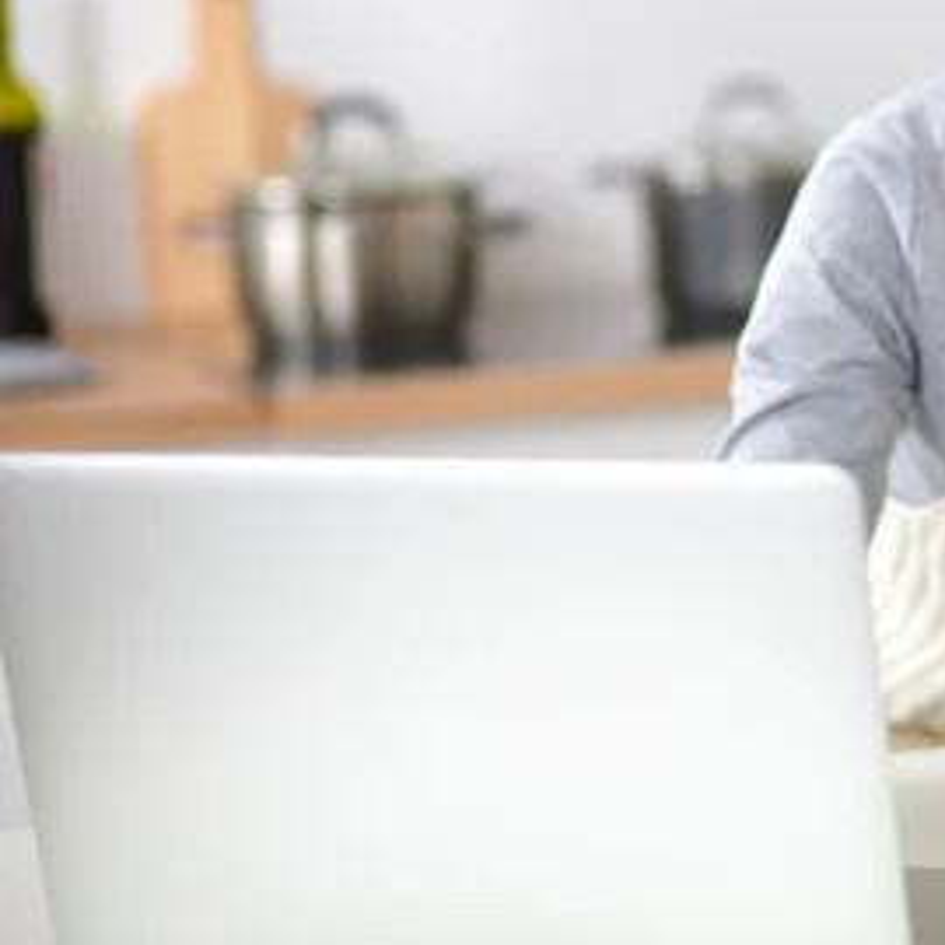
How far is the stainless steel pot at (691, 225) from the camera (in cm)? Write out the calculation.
Edge pixels: (769, 75), (668, 345)
True span ~ 20.4 cm
Span in pixels = sqrt((769 - 668)**2 + (345 - 75)**2) = 288 px
Focal length ~ 5710 px
Depth = focal length * true span / span in pixels = 5710 * 20.4 / 288 = 404.5 cm
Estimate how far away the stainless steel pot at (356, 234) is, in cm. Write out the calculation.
Edge pixels: (225, 228), (522, 228)
True span ~ 20.9 cm
Span in pixels = 522 - 225 = 297 px
Depth = focal length * true span / span in pixels = 5710 * 20.9 / 297 = 401.8 cm
